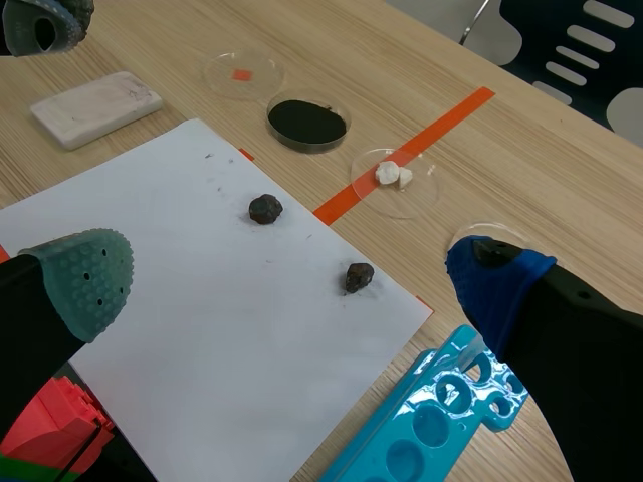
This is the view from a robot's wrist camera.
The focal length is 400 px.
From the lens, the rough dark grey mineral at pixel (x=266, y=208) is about 32 centimetres away.
